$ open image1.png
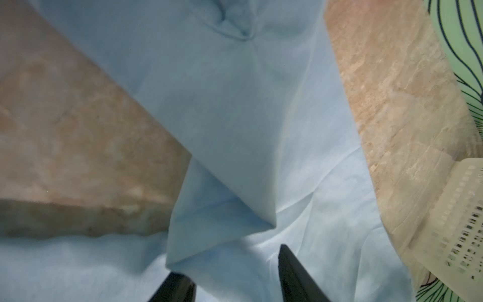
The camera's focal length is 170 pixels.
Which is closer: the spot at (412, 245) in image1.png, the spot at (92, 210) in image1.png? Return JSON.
{"answer": "spot at (92, 210) in image1.png"}
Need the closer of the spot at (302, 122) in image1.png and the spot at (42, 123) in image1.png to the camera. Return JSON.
{"answer": "spot at (42, 123) in image1.png"}
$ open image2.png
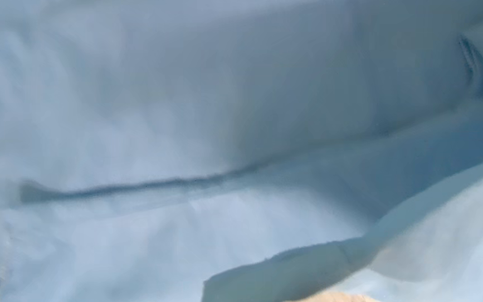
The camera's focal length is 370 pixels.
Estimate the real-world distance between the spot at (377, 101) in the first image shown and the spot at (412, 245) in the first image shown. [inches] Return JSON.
{"answer_in": 12.9}
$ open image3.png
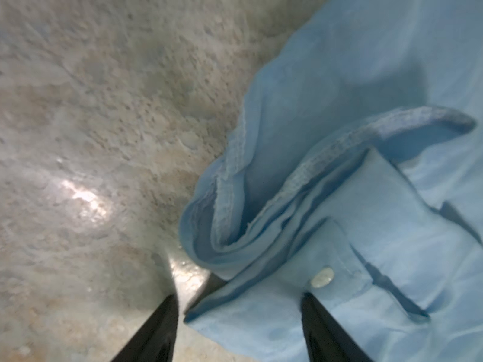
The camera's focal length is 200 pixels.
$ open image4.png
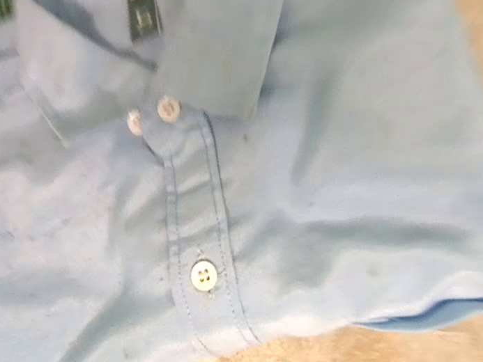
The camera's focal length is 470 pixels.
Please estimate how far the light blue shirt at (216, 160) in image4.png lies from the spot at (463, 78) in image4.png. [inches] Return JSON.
{"answer_in": 4.1}
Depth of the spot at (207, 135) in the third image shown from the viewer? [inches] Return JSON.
{"answer_in": 3.1}
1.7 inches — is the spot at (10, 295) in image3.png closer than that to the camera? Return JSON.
{"answer": false}
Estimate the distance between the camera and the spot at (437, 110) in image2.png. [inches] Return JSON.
{"answer_in": 9.4}
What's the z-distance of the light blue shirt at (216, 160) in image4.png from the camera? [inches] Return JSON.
{"answer_in": 8.4}
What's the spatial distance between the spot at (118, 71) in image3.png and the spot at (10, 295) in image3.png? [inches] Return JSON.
{"answer_in": 3.5}
